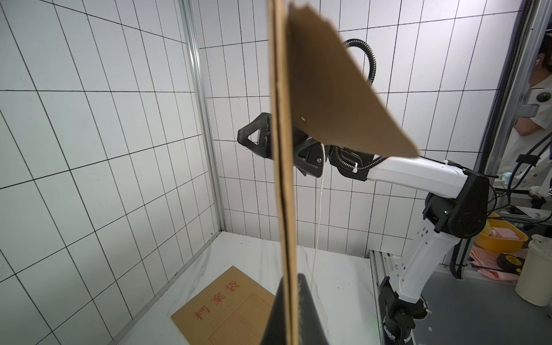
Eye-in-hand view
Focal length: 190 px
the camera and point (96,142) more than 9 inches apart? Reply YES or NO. YES.
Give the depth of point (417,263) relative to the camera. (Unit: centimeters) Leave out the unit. 44.0
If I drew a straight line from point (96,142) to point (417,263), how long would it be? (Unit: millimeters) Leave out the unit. 818
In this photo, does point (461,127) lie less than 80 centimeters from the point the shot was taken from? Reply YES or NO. YES.
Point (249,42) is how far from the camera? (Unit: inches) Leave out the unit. 26.7
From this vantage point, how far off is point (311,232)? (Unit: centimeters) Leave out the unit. 87.9
